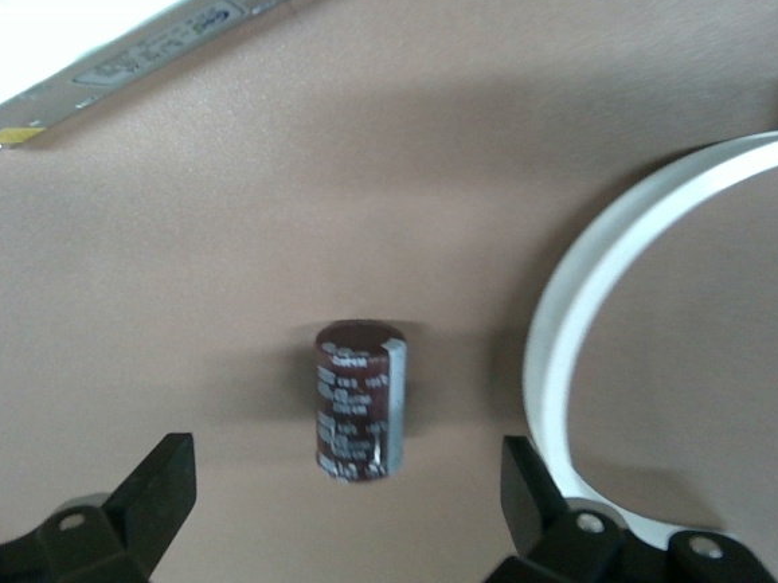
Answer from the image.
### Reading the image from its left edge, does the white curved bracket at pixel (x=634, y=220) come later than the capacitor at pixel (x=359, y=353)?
yes

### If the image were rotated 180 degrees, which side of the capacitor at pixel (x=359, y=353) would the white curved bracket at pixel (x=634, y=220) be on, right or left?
left

